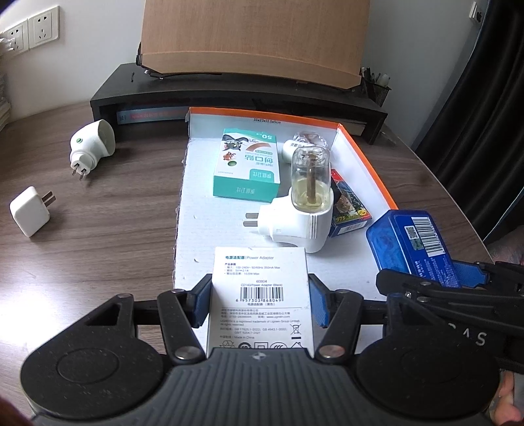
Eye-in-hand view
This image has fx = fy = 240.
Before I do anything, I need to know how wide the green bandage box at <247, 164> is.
69 millimeters
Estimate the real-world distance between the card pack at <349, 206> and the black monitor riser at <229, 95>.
218 millimeters
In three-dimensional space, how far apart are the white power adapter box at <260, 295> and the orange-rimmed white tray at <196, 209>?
147 millimeters
